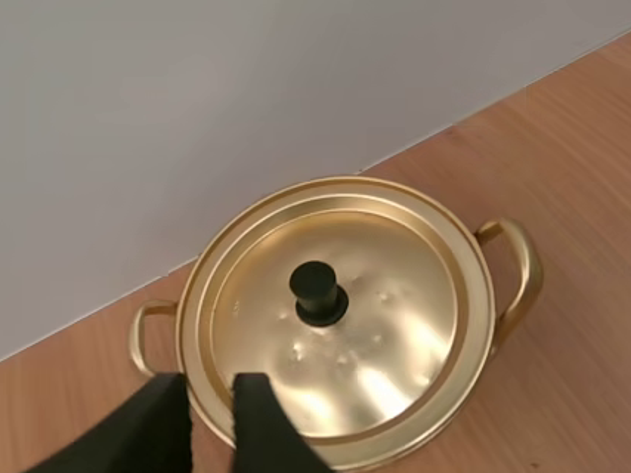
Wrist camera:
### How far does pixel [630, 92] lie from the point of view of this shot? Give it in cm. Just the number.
42.9

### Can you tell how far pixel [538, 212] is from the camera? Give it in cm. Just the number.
39.2

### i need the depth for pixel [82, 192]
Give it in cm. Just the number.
35.3

